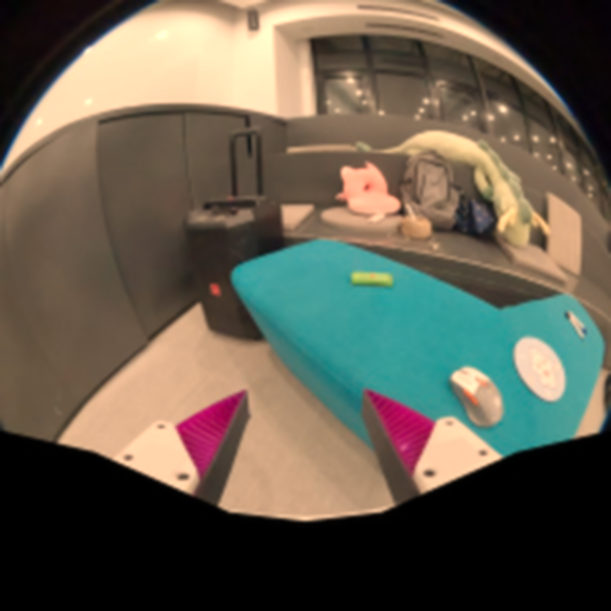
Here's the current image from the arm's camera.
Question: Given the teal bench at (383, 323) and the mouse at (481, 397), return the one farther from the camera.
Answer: the teal bench

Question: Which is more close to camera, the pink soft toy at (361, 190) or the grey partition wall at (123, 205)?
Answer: the grey partition wall

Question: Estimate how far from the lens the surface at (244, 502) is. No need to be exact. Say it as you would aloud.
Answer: forty-nine centimetres

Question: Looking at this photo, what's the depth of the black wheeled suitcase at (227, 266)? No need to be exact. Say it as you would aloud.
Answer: eighty-three centimetres

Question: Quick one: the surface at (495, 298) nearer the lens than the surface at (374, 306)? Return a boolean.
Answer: false

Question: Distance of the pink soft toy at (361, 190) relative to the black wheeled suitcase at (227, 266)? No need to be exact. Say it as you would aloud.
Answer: eighty-six centimetres

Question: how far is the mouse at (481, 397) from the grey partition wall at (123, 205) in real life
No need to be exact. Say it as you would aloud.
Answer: one hundred twenty-eight centimetres

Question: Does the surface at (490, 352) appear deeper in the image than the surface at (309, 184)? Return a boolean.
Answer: false

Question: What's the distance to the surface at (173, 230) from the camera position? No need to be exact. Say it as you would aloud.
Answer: one hundred four centimetres

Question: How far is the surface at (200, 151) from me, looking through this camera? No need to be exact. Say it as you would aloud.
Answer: one hundred one centimetres

